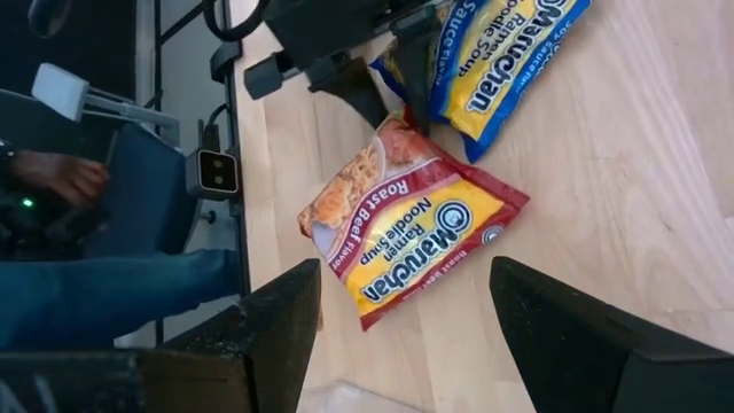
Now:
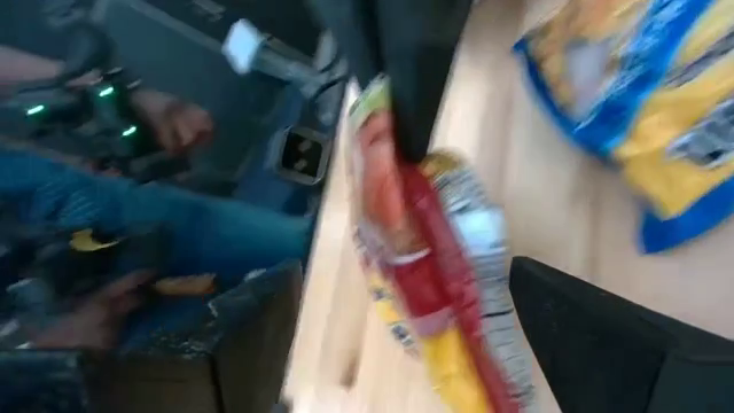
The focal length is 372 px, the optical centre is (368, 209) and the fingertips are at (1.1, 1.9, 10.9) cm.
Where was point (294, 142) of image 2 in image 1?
[209, 161]
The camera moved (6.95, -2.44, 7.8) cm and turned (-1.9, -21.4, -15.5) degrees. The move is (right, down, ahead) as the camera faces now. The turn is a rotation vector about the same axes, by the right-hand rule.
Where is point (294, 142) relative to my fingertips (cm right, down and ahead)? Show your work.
Same point in image 1: (209, 161)
Lens distortion: small
Corrected for the turn = (209, 161) rotated by (1.9, 21.4, 15.5) degrees = (373, 132)
Parallax in x = 373 − 294 = 79 px
Pixels from centre = 373 − 368 = 5 px
Depth = (focal length × move right − pixels from centre × move ahead) ÷ parallax = (372 × 6.95 − 5 × 7.8) ÷ 79 = (2585.4 − 39) ÷ 79 = 2546.4 ÷ 79 = 32.2 cm
Right of the camera = (x − centre x) × depth ÷ focal length = (294 − 368) × 32.2 ÷ 372 = -6.4 cm
Down from the camera = (y − centre y) × depth ÷ focal length = (142 − 209) × 32.2 ÷ 372 = -5.8 cm
From the fingertips = (right, down, depth) − fingertips = (-6.4, -5.8, 32.2) − (1.1, 1.9, 10.9) = (-7.5, -7.7, 21.3) cm
Is that point where the fingertips would close? no
